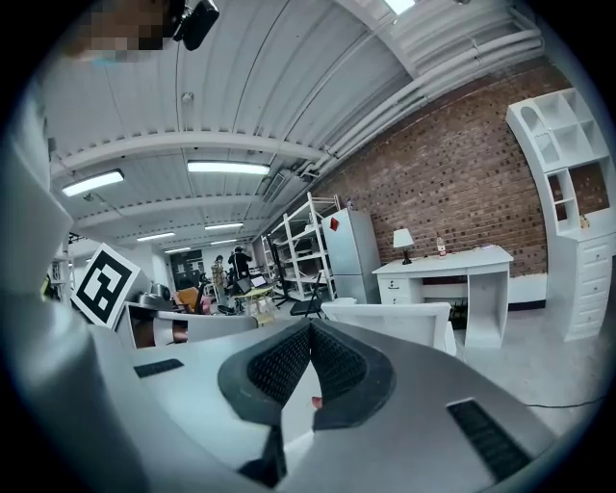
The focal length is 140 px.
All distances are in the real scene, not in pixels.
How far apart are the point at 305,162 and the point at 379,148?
1.314 m

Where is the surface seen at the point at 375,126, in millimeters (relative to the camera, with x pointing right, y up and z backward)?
(833, 1583, -1455)

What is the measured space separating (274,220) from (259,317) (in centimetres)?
339.9

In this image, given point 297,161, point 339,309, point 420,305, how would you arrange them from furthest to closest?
point 297,161 → point 339,309 → point 420,305

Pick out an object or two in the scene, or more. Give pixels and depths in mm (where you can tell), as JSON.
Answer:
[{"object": "desk", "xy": [448, 265]}, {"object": "chair", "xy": [396, 323], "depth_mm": 393}]

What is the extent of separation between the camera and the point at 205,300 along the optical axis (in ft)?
8.038

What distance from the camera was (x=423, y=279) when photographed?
139.2 cm

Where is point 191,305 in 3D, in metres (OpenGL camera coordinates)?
(-2.459, -1.168, -2.335)

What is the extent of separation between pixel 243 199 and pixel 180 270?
3.634 meters

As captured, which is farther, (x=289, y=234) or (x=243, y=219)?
(x=243, y=219)

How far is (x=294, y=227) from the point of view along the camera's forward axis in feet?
11.561

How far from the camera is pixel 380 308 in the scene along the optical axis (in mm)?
396

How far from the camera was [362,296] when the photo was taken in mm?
1708

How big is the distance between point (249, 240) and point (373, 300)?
15.159ft

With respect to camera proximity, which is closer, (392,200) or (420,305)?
(420,305)

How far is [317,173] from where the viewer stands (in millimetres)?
2557

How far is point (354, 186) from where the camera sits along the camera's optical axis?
2.217m

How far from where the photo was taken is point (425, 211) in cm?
143.1
